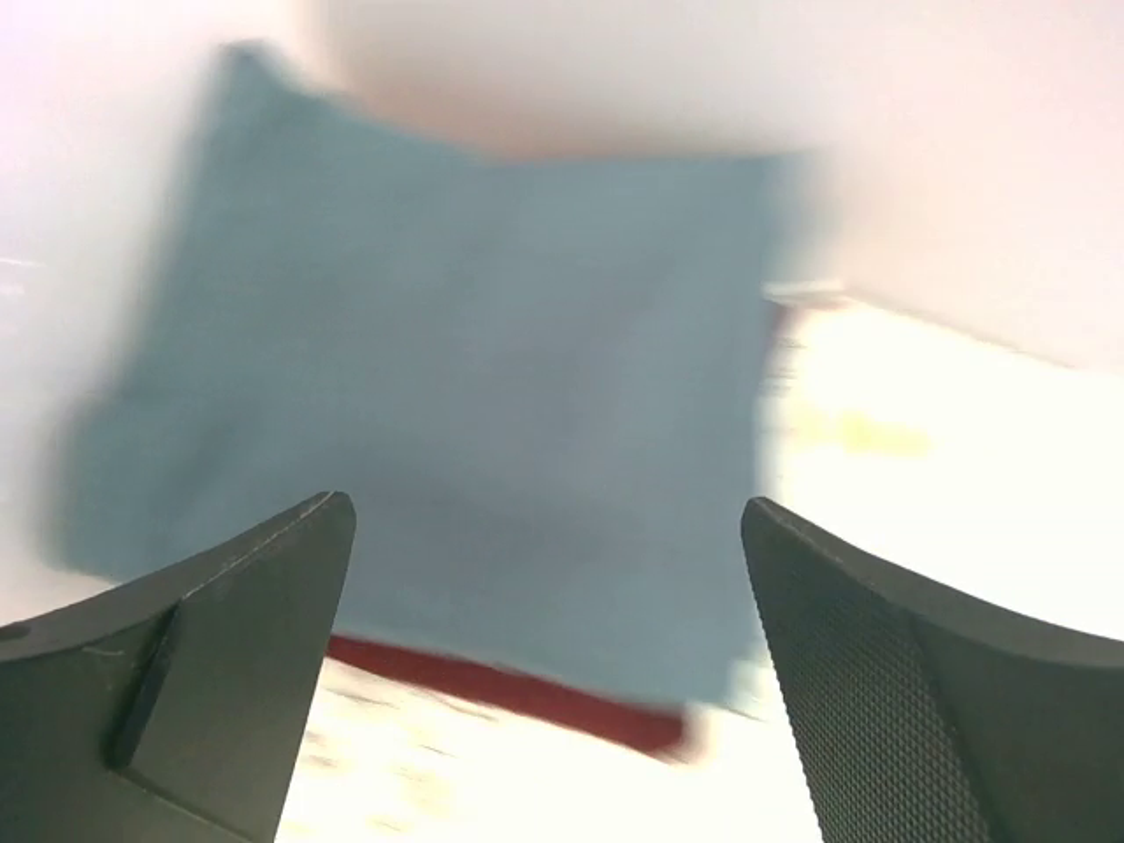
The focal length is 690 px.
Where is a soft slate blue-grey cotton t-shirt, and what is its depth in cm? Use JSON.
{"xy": [510, 355], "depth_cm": 24.5}
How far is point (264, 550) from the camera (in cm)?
10.8
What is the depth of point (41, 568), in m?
0.239
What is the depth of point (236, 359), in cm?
25.0
